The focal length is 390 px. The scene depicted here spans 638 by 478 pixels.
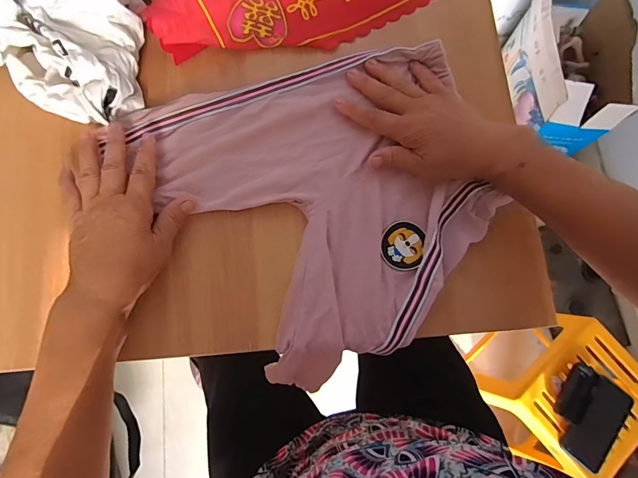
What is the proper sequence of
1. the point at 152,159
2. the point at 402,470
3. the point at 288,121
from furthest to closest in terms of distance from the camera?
the point at 288,121, the point at 152,159, the point at 402,470

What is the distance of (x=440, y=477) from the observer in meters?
0.300

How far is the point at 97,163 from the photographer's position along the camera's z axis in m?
0.361

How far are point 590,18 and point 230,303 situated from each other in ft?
4.182

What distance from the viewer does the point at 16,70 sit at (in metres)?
0.381

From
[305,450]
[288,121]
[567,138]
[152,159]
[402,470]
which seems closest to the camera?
[402,470]

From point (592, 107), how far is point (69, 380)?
1320 millimetres

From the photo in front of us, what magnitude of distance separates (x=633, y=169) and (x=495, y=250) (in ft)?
3.314

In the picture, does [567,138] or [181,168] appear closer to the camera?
[181,168]

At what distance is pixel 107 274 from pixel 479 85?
0.420 meters

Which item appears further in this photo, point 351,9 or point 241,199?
point 351,9

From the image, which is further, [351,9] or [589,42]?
[589,42]

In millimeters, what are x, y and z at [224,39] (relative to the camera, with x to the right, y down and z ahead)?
(-98, -208, 410)

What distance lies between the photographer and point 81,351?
0.294 metres

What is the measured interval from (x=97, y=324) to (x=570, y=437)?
32.41 inches

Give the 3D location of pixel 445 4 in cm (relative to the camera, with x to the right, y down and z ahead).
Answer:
(14.7, -27.3, 45.9)

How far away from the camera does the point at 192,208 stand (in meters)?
0.371

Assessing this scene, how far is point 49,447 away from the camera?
0.893 ft

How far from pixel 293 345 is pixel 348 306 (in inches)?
2.41

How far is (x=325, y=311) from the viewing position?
1.178ft

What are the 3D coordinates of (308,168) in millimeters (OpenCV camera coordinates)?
(-10, -71, 394)

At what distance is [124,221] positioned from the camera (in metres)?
0.332

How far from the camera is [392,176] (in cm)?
39.3
